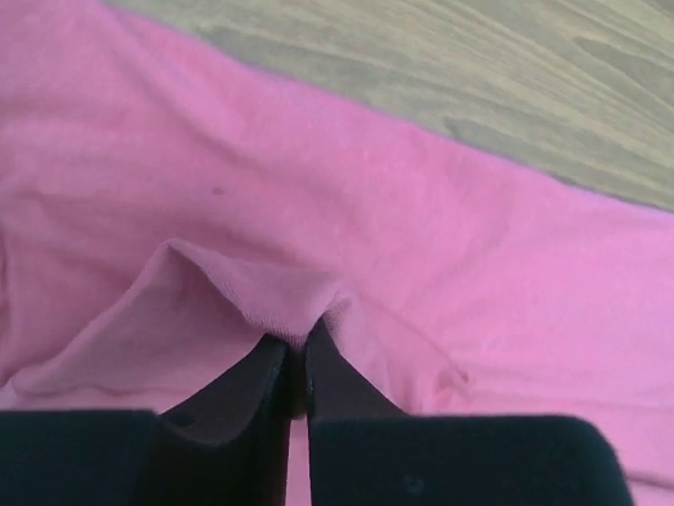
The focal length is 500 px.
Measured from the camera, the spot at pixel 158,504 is 3.3 cm away.
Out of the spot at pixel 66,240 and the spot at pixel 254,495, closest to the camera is the spot at pixel 254,495.
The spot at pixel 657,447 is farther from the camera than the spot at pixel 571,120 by 4.8 cm.
